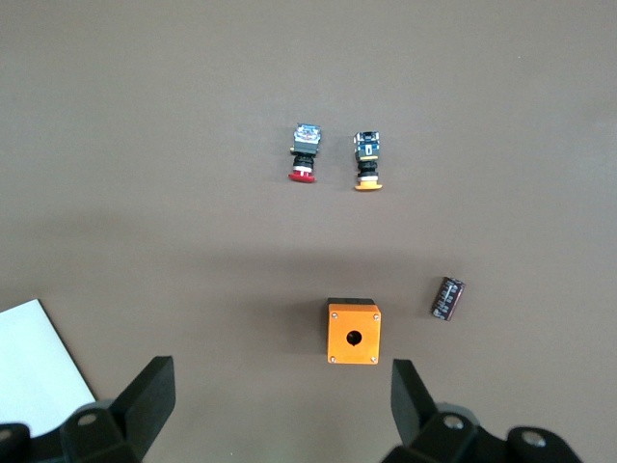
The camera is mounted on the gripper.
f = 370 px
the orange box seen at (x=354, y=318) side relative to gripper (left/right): right
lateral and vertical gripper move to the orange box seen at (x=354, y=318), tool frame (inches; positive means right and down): (2.9, 4.0)
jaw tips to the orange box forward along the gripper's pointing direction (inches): 13.7
